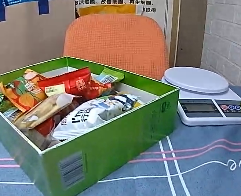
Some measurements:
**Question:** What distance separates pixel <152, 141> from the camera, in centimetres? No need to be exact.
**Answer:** 29 cm

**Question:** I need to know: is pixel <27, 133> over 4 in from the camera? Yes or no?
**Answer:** yes

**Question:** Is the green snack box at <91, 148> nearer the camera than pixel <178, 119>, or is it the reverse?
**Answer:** the green snack box at <91, 148>

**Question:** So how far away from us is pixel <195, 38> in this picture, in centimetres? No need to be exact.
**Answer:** 108 cm

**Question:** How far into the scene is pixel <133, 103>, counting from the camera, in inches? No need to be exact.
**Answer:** 11 in

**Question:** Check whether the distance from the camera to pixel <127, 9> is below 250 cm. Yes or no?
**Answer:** yes

